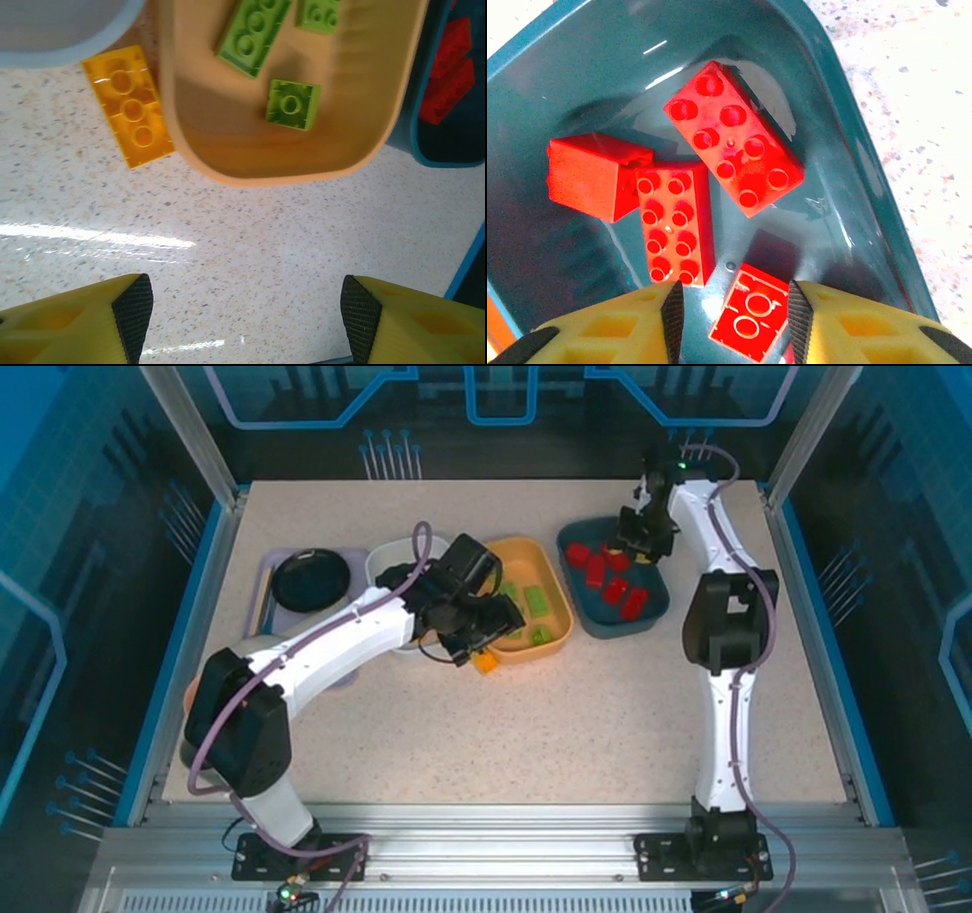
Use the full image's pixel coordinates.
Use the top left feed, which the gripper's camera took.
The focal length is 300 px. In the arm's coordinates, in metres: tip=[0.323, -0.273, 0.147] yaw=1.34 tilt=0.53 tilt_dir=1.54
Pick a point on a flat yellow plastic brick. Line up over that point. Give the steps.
Flat yellow plastic brick: pixel (132, 106)
Spot straight below the gripper: (150, 168)
Gap right in the picture ≈ -0.010 m
Gap up in the picture ≈ 0.045 m
Picture right, in the arm's axes = (cos(yaw), sin(yaw)) = (cos(1.34), sin(1.34)) = (0.229, 0.973)
Picture up, in the arm's axes = (-sin(yaw), cos(yaw)) = (-0.973, 0.229)
Move = gap right × picture right + gap up × picture up = -0.010 × (0.229, 0.973) + 0.045 × (-0.973, 0.229) = (-0.046, 0.001) m
New position = tip + move = (0.323, -0.273) + (-0.046, 0.001) = (0.277, -0.272) m
Distance to move = √((-0.046)² + 0.001²) = 0.046 m
Already lined up (within 0.02 m)? 0.046 ≥ 0.02, so no
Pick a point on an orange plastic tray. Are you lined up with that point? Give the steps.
Orange plastic tray: pixel (227, 144)
Spot straight below the gripper: (150, 168)
Gap right in the picture ≈ 0.055 m
Gap up in the picture ≈ 0.013 m
Picture right, in the arm's axes = (cos(yaw), sin(yaw)) = (cos(1.34), sin(1.34)) = (0.229, 0.973)
Picture up, in the arm's axes = (-sin(yaw), cos(yaw)) = (-0.973, 0.229)
Move = gap right × picture right + gap up × picture up = 0.055 × (0.229, 0.973) + 0.013 × (-0.973, 0.229) = (0.000, 0.056) m
New position = tip + move = (0.323, -0.273) + (0.000, 0.056) = (0.323, -0.217) m
Distance to move = √(0.000² + 0.056²) = 0.056 m
Lined up (within 0.02 m)? 0.056 ≥ 0.02, so no
